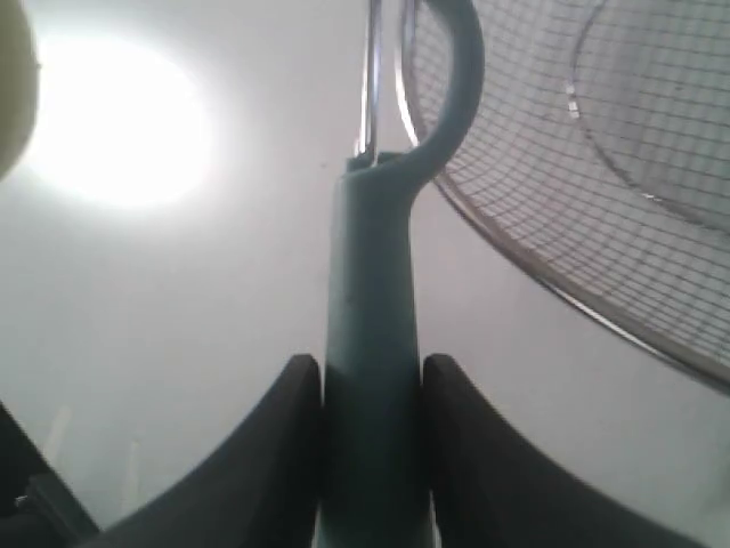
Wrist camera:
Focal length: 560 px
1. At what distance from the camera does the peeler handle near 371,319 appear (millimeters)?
108 mm
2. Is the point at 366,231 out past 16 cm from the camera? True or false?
false
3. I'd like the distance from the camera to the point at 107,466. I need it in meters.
0.408 m
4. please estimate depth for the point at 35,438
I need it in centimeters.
47.6 cm
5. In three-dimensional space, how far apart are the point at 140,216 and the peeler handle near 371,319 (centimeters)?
35.8 cm
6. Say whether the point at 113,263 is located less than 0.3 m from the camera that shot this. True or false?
false
